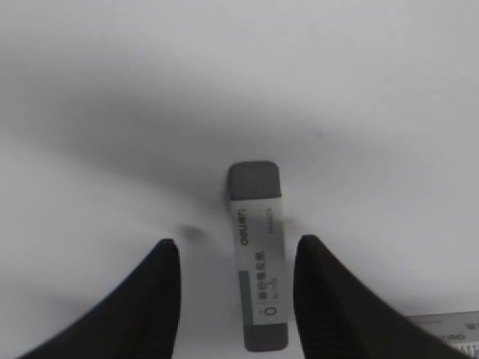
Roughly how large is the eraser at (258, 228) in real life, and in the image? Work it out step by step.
Physical span ≈ 6.5 cm
Edges: (252, 162), (271, 350)
Span in the image = √((271 - 252)² + (350 - 162)²) = 189 px
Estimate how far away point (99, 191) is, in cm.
13.6
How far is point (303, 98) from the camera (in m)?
0.124
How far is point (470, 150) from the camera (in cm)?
12.7
